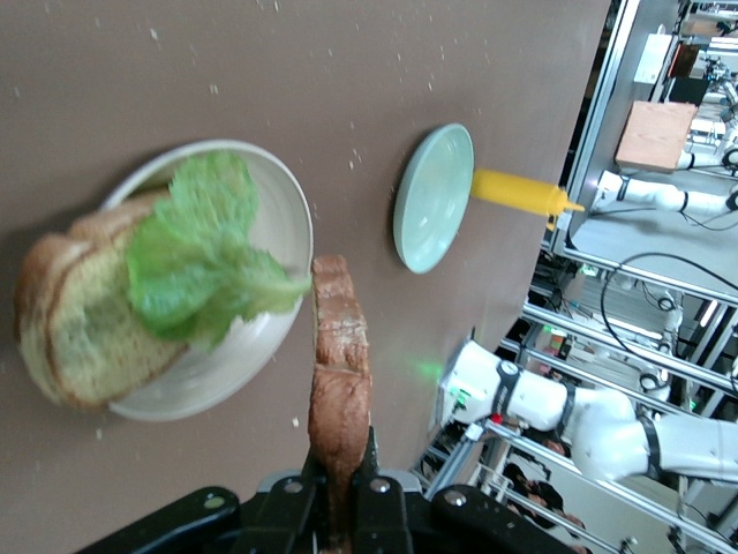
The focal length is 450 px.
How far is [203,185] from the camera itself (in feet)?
0.81

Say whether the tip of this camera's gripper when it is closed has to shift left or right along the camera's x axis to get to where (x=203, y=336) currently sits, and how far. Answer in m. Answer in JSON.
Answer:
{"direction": "left", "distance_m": 0.092}

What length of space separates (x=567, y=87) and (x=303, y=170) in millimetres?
1001

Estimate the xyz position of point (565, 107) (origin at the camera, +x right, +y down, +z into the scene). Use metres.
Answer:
(0.511, -0.462, 1.176)

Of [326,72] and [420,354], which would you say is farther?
[420,354]

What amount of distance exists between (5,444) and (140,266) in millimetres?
138

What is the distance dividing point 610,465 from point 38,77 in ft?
3.33

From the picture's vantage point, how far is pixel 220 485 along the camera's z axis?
435mm

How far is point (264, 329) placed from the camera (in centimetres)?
38.9

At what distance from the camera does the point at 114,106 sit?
240 millimetres

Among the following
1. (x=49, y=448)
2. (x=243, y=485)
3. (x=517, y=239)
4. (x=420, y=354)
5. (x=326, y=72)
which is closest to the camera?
(x=49, y=448)

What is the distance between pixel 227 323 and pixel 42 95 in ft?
0.48

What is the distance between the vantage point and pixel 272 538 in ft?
0.29

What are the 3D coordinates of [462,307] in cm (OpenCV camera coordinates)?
(19.5, 5.5, 97.1)

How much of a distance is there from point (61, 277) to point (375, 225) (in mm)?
358

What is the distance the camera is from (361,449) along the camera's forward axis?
0.425 ft

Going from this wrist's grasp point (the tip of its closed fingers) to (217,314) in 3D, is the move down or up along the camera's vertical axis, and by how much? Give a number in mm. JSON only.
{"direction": "up", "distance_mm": 44}

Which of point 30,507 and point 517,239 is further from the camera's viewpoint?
point 517,239

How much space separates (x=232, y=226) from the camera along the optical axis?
0.828ft

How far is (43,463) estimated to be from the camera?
27.3 cm

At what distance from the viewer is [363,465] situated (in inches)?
5.13

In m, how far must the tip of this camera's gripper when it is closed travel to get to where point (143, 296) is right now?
0.14

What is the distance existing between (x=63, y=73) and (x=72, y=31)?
0.065 feet

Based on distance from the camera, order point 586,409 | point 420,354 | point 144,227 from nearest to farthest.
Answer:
1. point 144,227
2. point 420,354
3. point 586,409

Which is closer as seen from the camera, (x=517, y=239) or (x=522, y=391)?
(x=522, y=391)

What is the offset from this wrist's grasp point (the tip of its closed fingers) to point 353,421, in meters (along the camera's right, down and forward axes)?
(0.005, -0.022, -0.036)

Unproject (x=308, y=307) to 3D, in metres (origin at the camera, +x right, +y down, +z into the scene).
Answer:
(-0.066, 0.026, 0.457)
